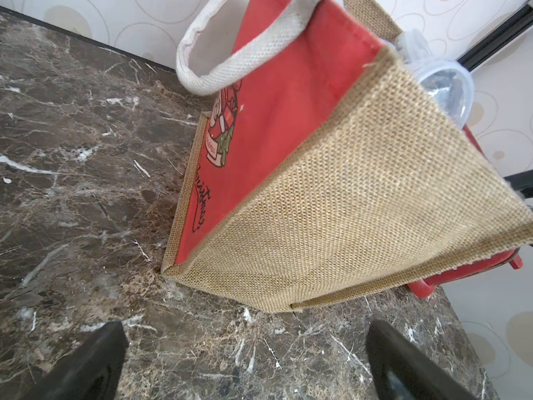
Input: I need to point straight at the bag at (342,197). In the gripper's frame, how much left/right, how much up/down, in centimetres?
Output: right by 4.9; up by 3.0
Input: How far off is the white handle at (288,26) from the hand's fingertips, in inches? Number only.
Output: 5.4
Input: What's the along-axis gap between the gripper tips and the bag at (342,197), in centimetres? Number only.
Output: 5.0
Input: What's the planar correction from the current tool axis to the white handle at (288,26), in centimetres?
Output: right by 2.2; up by 10.3
